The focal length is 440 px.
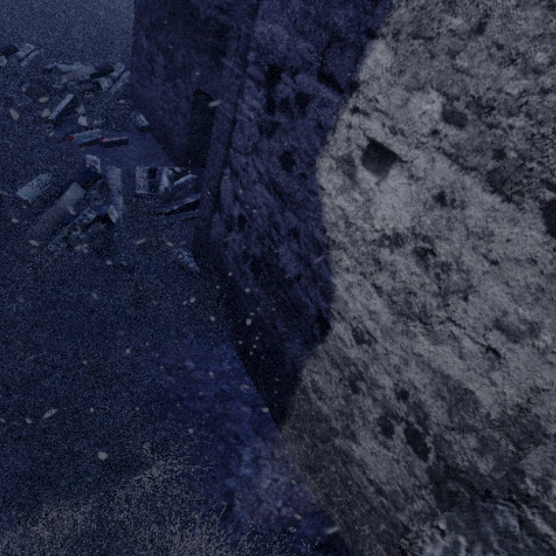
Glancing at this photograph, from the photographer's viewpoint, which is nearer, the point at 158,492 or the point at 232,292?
the point at 158,492

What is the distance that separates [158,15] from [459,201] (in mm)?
7381

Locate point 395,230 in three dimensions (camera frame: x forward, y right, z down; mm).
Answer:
(2584, 637, -250)

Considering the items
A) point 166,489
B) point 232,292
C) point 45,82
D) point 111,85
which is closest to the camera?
point 166,489

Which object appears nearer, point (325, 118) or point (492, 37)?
point (492, 37)

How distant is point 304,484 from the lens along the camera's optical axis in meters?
3.47

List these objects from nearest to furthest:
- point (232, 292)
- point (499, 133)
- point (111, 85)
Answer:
point (499, 133)
point (232, 292)
point (111, 85)

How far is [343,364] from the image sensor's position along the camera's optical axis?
9.93 feet

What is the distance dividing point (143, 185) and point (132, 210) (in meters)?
0.35

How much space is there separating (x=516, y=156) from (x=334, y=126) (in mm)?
1251

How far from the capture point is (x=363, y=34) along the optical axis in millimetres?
2726

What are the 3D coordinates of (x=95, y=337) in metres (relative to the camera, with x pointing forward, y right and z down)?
(3.96, -1.75, 0.57)

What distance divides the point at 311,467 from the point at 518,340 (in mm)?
2022

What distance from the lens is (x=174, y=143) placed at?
25.3 feet

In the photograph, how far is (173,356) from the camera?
414cm

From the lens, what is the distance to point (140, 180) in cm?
617

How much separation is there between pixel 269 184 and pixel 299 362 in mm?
1479

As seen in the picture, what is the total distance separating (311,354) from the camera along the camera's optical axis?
10.9 feet

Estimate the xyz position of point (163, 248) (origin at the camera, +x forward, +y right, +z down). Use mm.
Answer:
(5304, -1429, -343)

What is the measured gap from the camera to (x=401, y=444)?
2.61m

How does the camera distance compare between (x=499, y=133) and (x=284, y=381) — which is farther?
(x=284, y=381)

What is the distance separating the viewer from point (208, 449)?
11.3 ft

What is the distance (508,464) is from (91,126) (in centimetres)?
818
